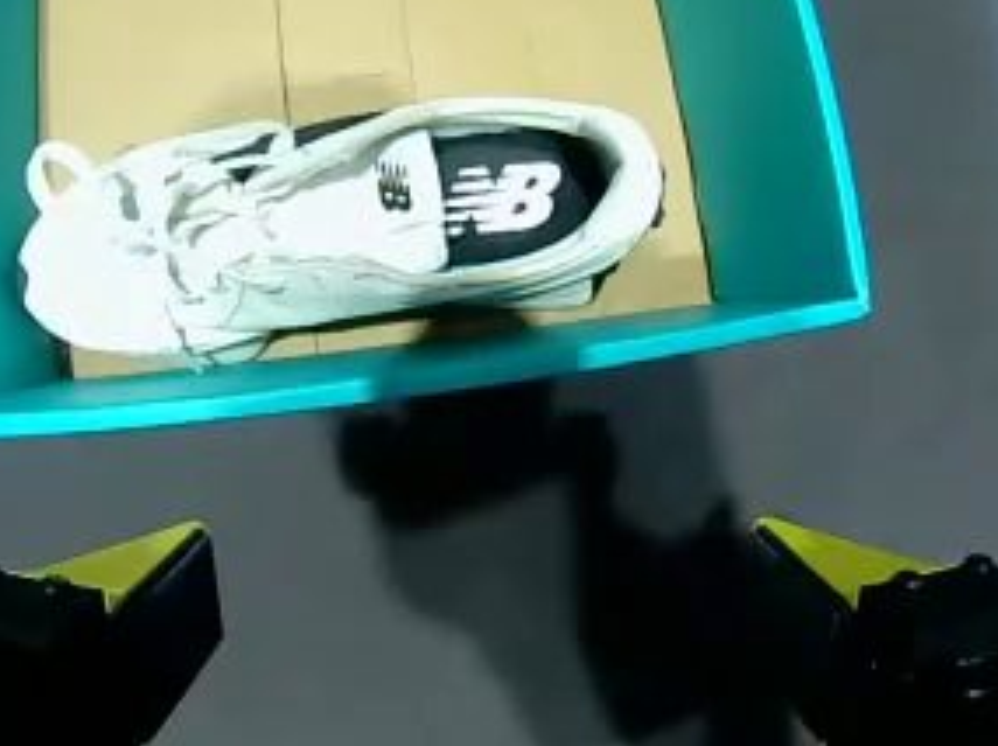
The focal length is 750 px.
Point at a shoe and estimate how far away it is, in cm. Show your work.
Location: (211, 243)
Opposite edges: (331, 127), (352, 319)
Size in the image = sqrt((352 - 331)^2 + (319 - 127)^2) = 193 px
True size: about 7.3 cm
Distance = focal length * true size / size in the image = 750 * 7.3 / 193 = 28.4 cm
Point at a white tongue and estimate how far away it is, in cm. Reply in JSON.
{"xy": [376, 215], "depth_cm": 27.1}
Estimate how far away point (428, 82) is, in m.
0.379
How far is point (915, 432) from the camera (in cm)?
40.4
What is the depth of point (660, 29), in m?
0.394
